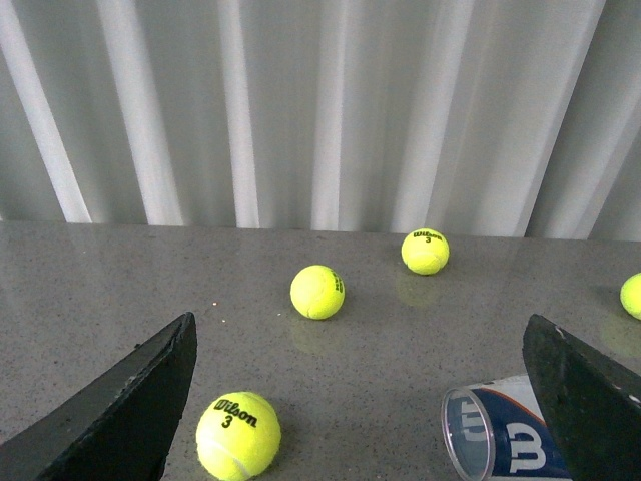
Tell me the distance between the camera and the surface at x=245, y=277.
[A] 32 centimeters
[B] 58 centimeters
B
Determine the additional camera distance of the surface at x=544, y=309 over the surface at x=92, y=325.
[A] 4 centimeters
[B] 3 centimeters
[C] 2 centimeters
[D] 7 centimeters
D
Compute the depth of the surface at x=217, y=89 in camera coordinates.
[A] 60 centimeters
[B] 38 centimeters
A
